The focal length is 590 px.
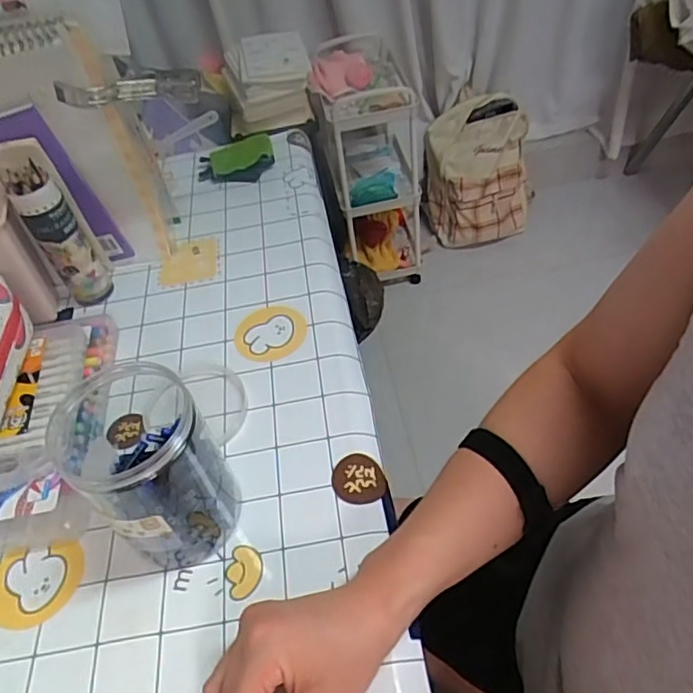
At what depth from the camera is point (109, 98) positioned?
61.7 centimetres

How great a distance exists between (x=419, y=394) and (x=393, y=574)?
1482 millimetres

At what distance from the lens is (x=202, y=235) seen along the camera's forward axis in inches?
31.38

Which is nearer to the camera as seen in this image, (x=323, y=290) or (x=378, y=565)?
(x=378, y=565)

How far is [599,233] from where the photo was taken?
79.11 inches

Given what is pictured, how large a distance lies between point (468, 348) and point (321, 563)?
151.4cm

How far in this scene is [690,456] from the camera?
285 mm

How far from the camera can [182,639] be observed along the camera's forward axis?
448mm

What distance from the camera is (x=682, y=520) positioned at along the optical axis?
0.944 ft

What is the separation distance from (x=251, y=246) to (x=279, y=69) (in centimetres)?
79.5

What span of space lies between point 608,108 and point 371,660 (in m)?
2.134

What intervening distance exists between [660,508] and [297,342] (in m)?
0.412

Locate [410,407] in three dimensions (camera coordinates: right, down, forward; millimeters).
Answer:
(202, 192, 1857)

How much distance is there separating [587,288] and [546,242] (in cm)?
21.1

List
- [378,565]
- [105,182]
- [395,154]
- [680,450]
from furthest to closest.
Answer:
[395,154]
[105,182]
[378,565]
[680,450]

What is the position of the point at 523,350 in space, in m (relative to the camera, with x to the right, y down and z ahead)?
(0.605, 0.014, 2.003)

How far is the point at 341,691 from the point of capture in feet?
1.205

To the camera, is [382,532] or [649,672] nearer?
[649,672]

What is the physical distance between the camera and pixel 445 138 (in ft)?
5.851

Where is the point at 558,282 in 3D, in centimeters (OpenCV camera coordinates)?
(70.9, -21.3, 195.8)

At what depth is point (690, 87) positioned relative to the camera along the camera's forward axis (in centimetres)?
168.8

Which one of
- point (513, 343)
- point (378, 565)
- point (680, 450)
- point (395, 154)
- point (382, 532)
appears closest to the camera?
point (680, 450)

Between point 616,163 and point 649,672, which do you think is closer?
point 649,672
